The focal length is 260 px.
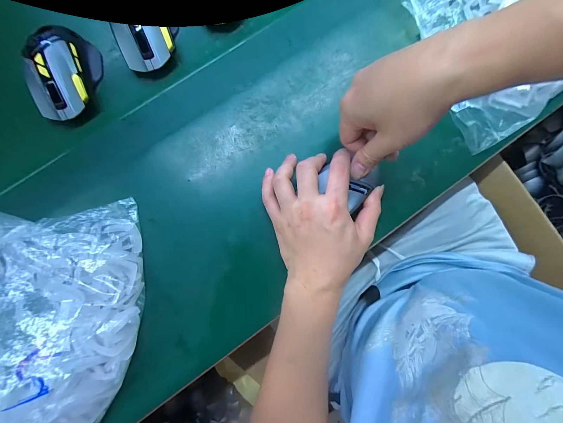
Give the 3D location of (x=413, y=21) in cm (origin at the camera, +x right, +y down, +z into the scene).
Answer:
(16.5, -23.7, 32.0)

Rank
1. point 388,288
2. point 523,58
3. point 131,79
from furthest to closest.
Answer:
1. point 388,288
2. point 131,79
3. point 523,58

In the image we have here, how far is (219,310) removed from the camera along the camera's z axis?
304mm

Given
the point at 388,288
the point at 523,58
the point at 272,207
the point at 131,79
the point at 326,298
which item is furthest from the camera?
the point at 388,288

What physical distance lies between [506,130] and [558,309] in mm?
218

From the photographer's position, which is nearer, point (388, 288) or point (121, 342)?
point (121, 342)

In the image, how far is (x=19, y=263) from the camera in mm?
257

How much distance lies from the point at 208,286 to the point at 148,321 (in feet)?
0.258

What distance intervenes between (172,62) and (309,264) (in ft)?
0.979

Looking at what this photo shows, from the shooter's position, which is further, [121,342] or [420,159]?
[420,159]

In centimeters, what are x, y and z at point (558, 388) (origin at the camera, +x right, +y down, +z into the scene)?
(15.3, 9.8, 14.1)

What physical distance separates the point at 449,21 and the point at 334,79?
17.7 centimetres

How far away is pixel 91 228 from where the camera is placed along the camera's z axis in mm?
278

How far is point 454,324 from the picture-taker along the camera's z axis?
0.221 m

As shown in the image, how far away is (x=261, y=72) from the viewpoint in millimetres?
317

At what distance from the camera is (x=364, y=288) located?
40.3 centimetres

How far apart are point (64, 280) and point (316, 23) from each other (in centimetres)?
41.3

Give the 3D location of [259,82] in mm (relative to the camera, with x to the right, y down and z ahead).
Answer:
(-27, -160, 317)

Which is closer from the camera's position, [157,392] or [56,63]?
[56,63]

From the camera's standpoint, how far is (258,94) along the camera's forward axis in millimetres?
317

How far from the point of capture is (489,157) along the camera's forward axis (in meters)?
0.333

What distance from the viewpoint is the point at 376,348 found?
28.3 cm

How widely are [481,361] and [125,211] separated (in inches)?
13.87
